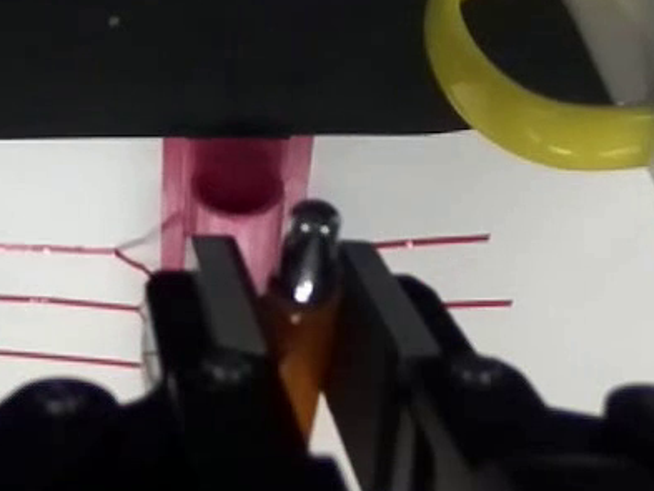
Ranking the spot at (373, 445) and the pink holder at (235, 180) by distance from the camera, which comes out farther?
The pink holder at (235, 180), it's more distant.
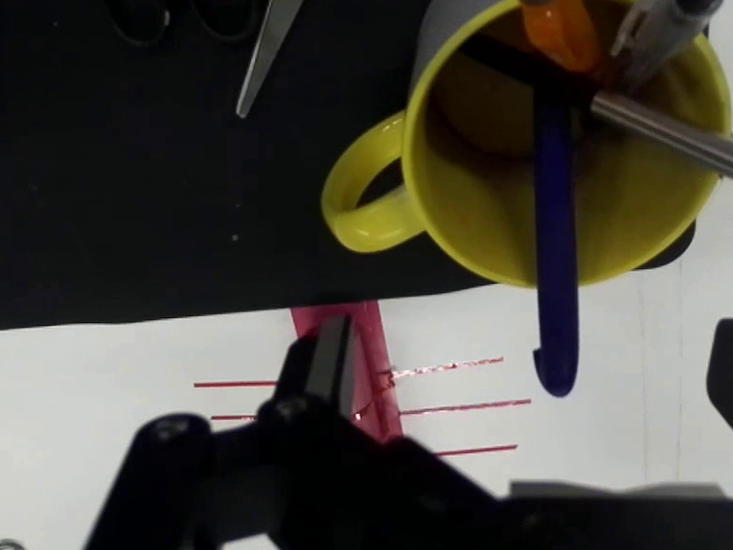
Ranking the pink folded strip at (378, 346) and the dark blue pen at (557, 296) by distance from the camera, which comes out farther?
The pink folded strip, it's more distant.
